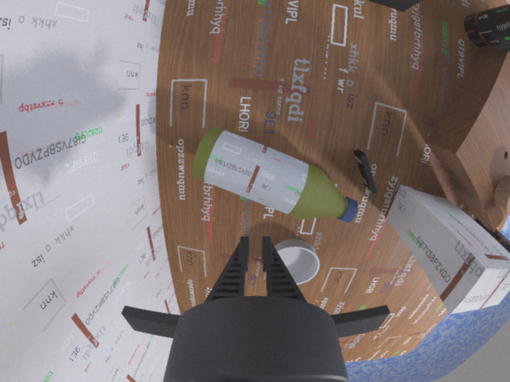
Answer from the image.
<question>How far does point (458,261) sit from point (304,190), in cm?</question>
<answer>17.3</answer>
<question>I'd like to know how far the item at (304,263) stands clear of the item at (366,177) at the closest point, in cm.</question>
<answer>11.4</answer>
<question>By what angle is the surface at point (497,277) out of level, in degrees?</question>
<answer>0</answer>
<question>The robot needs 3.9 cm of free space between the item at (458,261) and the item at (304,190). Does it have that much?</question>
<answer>yes</answer>
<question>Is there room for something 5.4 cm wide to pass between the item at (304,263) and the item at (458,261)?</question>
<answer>yes</answer>
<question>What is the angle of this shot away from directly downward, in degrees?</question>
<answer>24</answer>
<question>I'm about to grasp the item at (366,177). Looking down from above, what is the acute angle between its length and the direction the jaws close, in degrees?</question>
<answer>62</answer>
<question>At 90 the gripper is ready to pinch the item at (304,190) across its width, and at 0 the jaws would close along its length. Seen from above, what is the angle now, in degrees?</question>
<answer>21</answer>
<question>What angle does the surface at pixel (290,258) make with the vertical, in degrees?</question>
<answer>90</answer>
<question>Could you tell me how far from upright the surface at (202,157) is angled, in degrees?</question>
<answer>83</answer>
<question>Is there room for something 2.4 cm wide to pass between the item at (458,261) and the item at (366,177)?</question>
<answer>yes</answer>
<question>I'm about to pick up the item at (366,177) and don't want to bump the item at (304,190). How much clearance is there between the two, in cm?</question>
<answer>2.3</answer>
